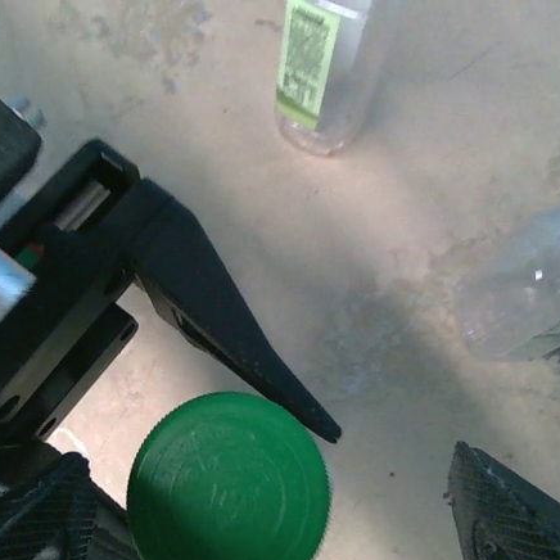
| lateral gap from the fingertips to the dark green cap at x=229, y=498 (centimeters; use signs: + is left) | 0.8 |
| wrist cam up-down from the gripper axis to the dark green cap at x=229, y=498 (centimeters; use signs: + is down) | 0.4 |
